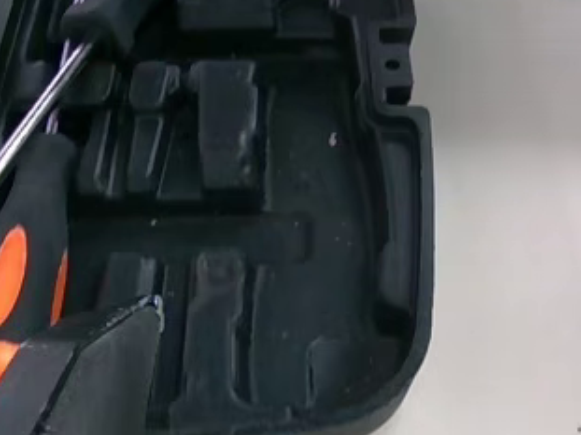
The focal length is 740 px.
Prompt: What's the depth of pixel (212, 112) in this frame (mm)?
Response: Looks like 241 millimetres.

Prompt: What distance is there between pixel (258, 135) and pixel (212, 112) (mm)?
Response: Close to 16 millimetres.

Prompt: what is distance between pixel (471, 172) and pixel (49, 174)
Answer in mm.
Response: I get 136 millimetres.

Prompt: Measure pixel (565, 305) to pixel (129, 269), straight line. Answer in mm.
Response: Roughly 131 millimetres.

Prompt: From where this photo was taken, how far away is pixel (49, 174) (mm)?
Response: Depth: 231 millimetres.

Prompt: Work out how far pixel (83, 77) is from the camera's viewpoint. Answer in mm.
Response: I'd say 254 millimetres.

